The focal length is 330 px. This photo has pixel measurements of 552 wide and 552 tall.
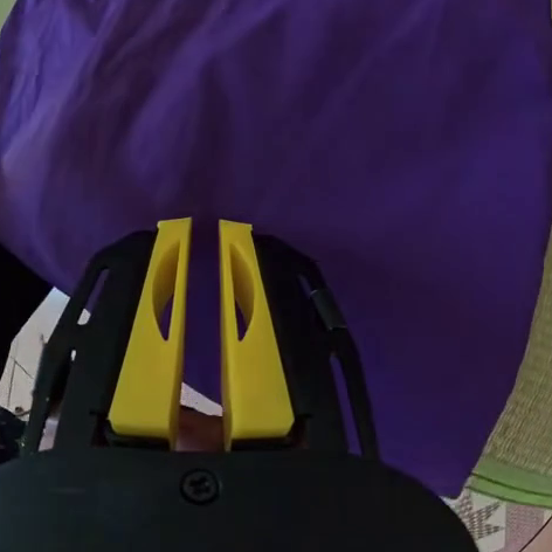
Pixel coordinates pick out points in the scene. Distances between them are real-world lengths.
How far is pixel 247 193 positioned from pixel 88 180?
0.479ft

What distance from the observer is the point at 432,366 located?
0.215 m

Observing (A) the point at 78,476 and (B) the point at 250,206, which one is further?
(B) the point at 250,206

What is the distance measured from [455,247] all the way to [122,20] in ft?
1.226

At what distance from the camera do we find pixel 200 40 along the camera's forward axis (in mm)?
241

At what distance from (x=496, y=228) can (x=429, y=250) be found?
52 mm

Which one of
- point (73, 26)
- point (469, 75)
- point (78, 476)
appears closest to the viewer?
point (78, 476)

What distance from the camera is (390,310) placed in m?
0.222

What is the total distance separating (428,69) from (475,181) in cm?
8.8

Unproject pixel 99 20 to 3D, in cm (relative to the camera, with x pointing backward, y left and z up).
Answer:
(-27.0, 19.3, 29.9)

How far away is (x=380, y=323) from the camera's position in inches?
8.78

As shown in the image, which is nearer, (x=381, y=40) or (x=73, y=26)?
(x=381, y=40)

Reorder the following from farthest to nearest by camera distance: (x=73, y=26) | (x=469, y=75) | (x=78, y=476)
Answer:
(x=73, y=26) → (x=469, y=75) → (x=78, y=476)

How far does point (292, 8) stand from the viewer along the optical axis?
211mm

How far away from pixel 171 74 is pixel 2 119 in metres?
0.308

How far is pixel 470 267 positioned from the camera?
0.690 ft

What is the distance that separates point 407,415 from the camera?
0.218 meters

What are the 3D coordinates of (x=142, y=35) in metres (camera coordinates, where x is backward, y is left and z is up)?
(-0.249, 0.123, 0.237)

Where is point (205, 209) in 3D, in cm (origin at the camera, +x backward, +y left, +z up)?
(-23.8, 5.2, 4.9)

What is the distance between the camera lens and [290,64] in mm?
218

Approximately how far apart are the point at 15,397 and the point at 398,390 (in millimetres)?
1723

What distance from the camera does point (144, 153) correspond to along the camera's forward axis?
0.796 feet
